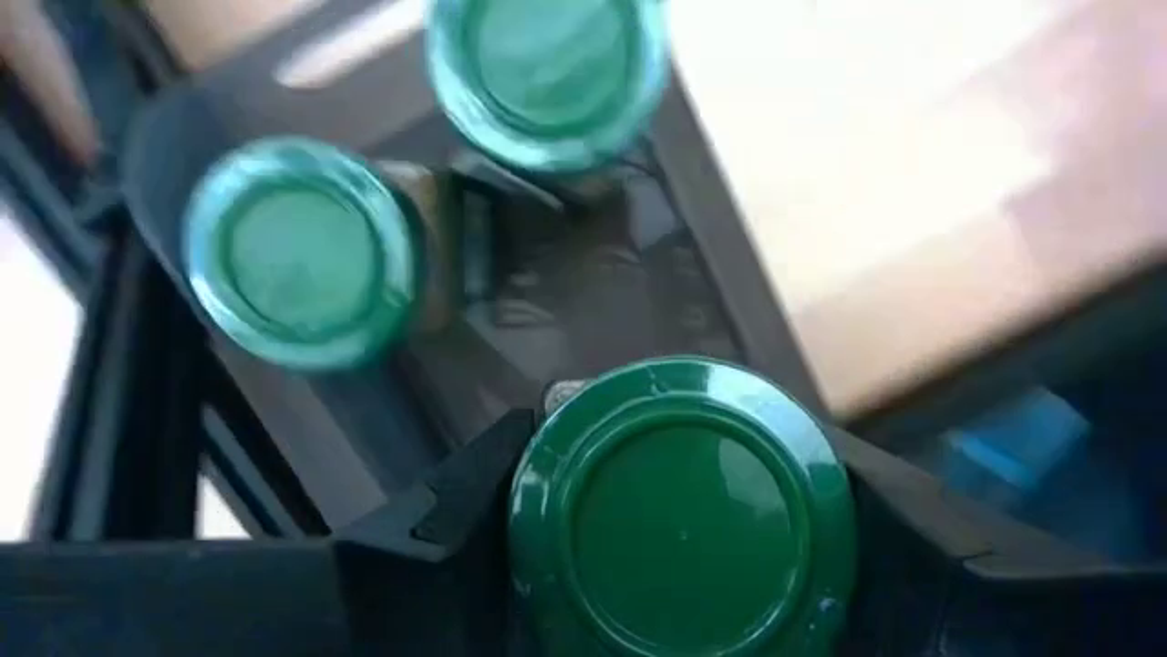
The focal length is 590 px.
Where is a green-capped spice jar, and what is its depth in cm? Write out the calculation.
Position in the image: (682, 517)
Edges: (511, 507), (852, 507)
Size in the image = 852 - 511 = 341 px
Real size ≈ 4.3 cm
Depth = focal length * real size / size in the image = 590 * 4.3 / 341 = 7.4 cm
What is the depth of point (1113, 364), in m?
0.241
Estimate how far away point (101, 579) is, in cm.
3.5
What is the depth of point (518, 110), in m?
0.113
